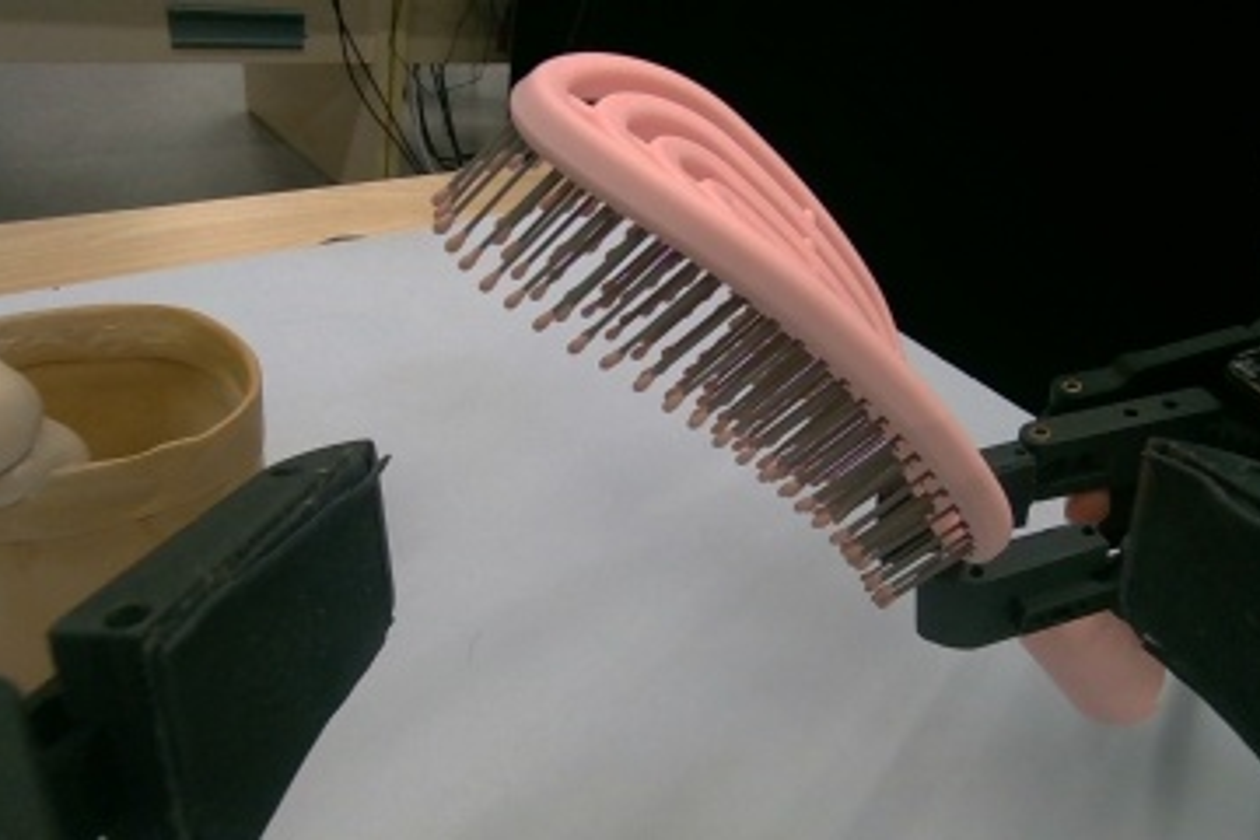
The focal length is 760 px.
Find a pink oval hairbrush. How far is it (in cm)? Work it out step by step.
Location: (838, 439)
Opposite edges: (513, 123), (1009, 522)
Span in pixels = sqrt((1009 - 513)**2 + (522 - 123)**2) = 637 px
True span ~ 9.9 cm
Depth = focal length * true span / span in pixels = 760 * 9.9 / 637 = 11.8 cm
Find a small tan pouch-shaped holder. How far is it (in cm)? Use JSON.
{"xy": [148, 376], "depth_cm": 22.2}
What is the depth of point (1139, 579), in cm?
8.7
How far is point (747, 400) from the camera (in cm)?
11.6
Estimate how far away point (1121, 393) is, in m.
0.199
